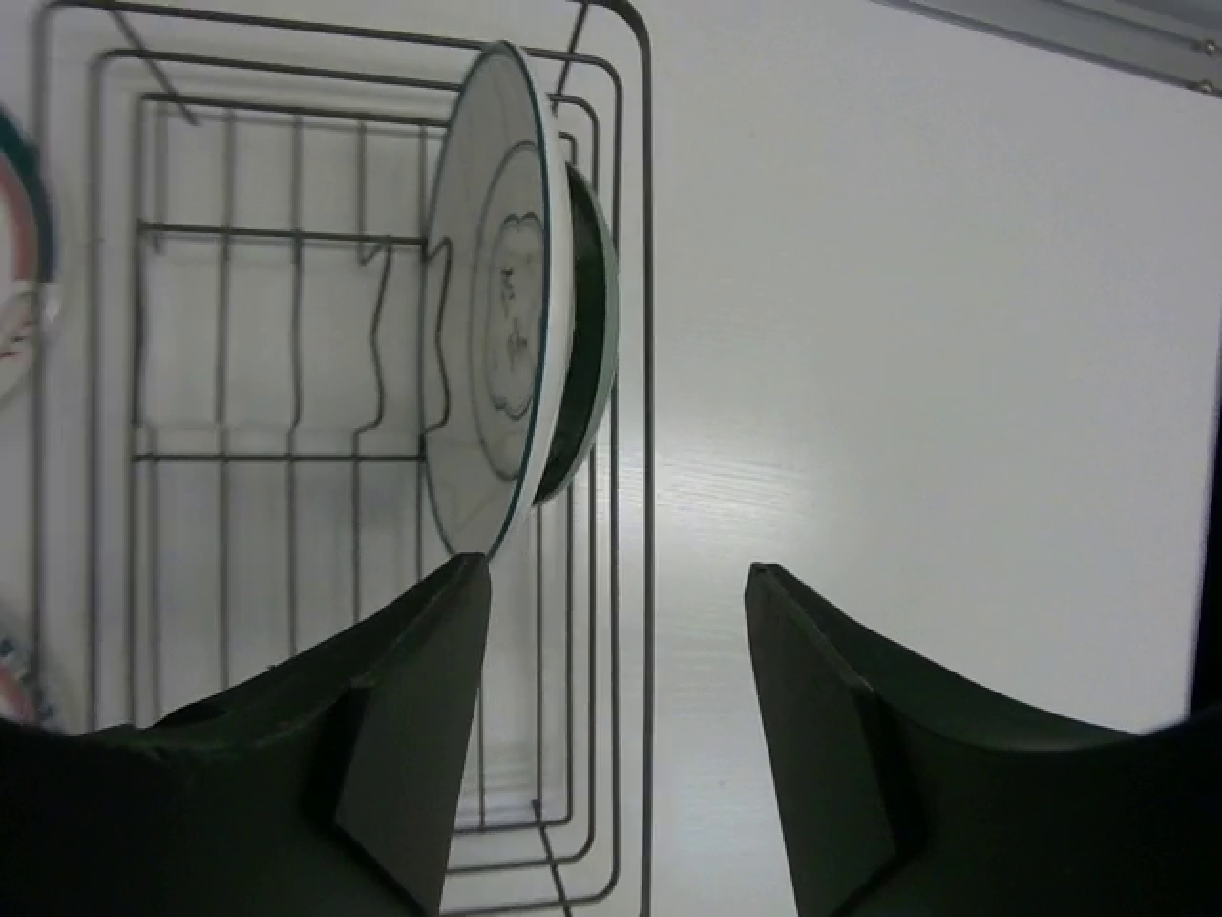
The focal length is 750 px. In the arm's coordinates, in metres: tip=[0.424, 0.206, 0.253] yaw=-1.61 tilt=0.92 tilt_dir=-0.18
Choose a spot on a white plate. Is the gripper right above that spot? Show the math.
White plate: at (487, 383)
Spot straight below the gripper: (526, 530)
Error right in the image ≈ -0.023 m
Error up in the image ≈ 0.064 m
Image right, in the arm's axes = (cos(yaw), sin(yaw)) = (cos(-1.61), sin(-1.61)) = (-0.039, -0.999)
Image up, in the arm's axes = (-sin(yaw), cos(yaw)) = (0.999, -0.039)
Move = error right * image right + error up * image up = -0.023 * (-0.039, -0.999) + 0.064 * (0.999, -0.039) = (0.065, 0.020) m
Target = tip + move = (0.424, 0.206) + (0.065, 0.020) = (0.489, 0.226) m
Distance to move = sqrt(0.065^2 + 0.020^2) = 0.068 m
Lined up (within 0.02 m)? 0.068 >= 0.02, so no
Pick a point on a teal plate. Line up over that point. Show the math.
Teal plate: at (594, 316)
Spot straight below the gripper: (526, 530)
Error right in the image ≈ 0.015 m
Error up in the image ≈ 0.082 m
Image right, in the arm's axes = (cos(yaw), sin(yaw)) = (cos(-1.61), sin(-1.61)) = (-0.039, -0.999)
Image up, in the arm's axes = (-sin(yaw), cos(yaw)) = (0.999, -0.039)
Move = error right * image right + error up * image up = 0.015 * (-0.039, -0.999) + 0.082 * (0.999, -0.039) = (0.081, -0.018) m
Target = tip + move = (0.424, 0.206) + (0.081, -0.018) = (0.505, 0.188) m
Distance to move = sqrt(0.081^2 + (-0.018)^2) = 0.083 m
Lined up before moving (within 0.02 m)? 0.083 >= 0.02, so no
